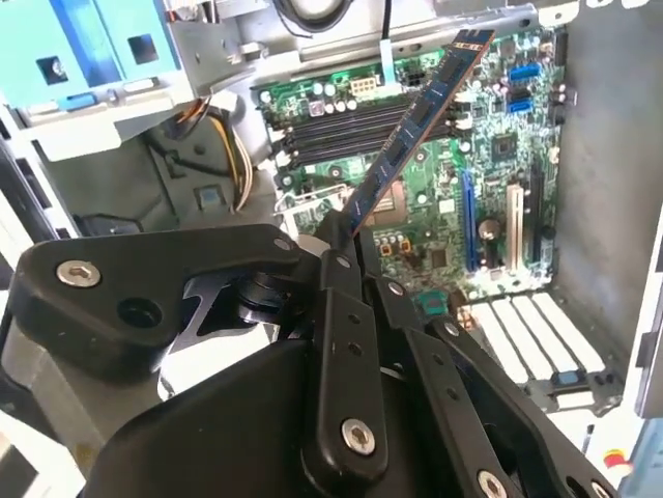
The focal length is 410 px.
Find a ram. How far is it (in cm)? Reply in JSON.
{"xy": [414, 125], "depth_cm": 14.6}
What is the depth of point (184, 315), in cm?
9.0
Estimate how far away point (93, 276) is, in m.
0.070
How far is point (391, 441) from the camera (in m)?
0.071
